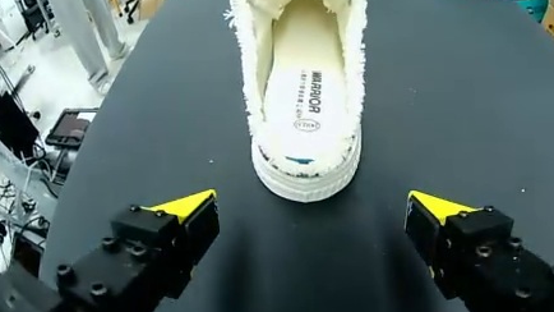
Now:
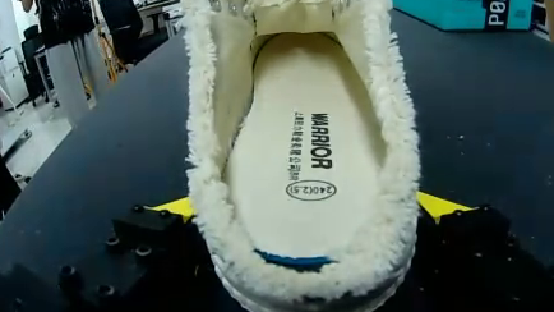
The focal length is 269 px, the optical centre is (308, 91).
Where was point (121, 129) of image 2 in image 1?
[168, 70]
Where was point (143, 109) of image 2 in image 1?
[182, 51]
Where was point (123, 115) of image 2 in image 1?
[165, 57]
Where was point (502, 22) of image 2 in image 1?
out of view
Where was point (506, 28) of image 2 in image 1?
out of view
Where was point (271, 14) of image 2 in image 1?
out of view
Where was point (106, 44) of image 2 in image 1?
out of view
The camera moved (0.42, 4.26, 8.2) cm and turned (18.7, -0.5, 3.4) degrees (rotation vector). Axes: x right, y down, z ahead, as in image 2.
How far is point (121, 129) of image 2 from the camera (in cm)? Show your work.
Match in image 1: (168, 70)
Lens distortion: too large to triangulate
Estimated depth ≈ 19.0 cm
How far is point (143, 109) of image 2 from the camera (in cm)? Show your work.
Match in image 1: (182, 51)
Lens distortion: too large to triangulate
Estimated depth ≈ 22.1 cm
